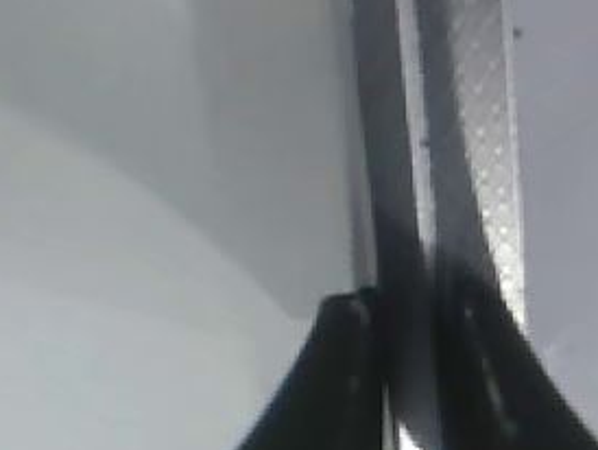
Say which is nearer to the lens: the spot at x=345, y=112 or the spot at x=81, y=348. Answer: The spot at x=345, y=112.
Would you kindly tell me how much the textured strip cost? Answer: Sorry, the photo can't show that.
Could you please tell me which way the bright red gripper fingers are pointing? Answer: The gripper fingers are actually black or dark grey rather than bright red, and they reach up from the bottom of the photo.
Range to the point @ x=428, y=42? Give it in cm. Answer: 11 cm.
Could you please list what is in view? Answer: I can see dark gripper fingers, a long dark strip, a shiny textured silvery strip, and pale, smooth surfaces on either side.
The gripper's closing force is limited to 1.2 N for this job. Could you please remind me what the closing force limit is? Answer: It is 1.2 N.
